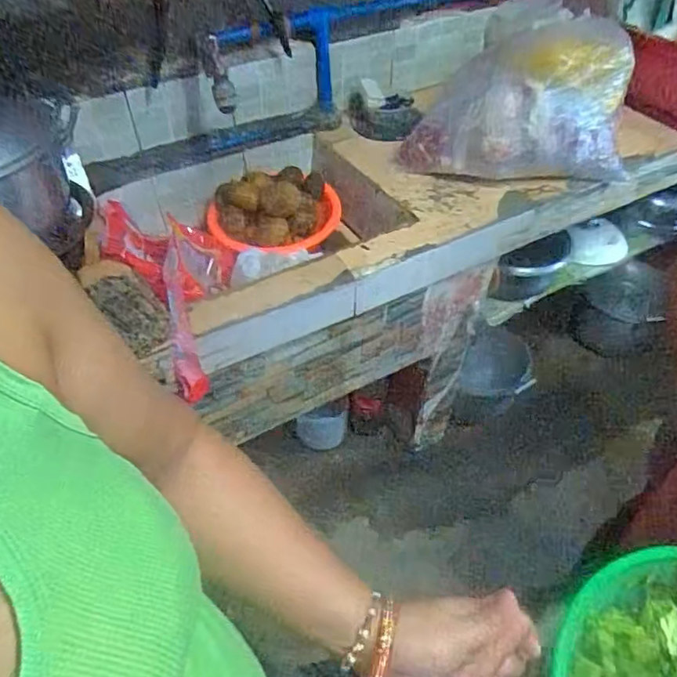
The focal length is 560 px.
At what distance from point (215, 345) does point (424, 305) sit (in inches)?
17.75

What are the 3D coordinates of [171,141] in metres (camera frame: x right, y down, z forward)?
(-0.344, -0.407, 1.161)

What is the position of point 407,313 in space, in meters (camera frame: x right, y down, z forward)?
(0.137, -0.049, 1.115)

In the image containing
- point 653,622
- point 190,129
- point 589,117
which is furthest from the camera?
point 190,129

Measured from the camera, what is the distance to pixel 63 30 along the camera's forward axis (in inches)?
38.16

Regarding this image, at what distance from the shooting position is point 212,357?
0.885 m

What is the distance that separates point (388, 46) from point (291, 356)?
81.5cm

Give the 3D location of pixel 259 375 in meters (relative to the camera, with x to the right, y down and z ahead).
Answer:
(-0.140, 0.066, 1.002)

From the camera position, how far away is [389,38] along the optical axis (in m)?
1.313

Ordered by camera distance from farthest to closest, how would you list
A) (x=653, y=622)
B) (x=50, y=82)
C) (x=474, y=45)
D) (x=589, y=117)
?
(x=474, y=45)
(x=589, y=117)
(x=50, y=82)
(x=653, y=622)

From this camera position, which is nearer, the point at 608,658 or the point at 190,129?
the point at 608,658

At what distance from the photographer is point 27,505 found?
240 millimetres

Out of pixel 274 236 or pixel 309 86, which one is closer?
pixel 274 236

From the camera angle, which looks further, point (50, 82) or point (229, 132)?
point (229, 132)

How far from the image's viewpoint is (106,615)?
26.1 centimetres

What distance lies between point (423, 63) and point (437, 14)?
0.398 feet

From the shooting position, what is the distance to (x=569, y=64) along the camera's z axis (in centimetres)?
103.1

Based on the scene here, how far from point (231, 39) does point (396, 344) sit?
2.243 feet

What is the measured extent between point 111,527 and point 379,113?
3.764ft

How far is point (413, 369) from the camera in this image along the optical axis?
4.491 ft

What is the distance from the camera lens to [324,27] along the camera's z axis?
47.81 inches

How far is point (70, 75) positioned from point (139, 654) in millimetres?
1035

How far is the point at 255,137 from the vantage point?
1.218m
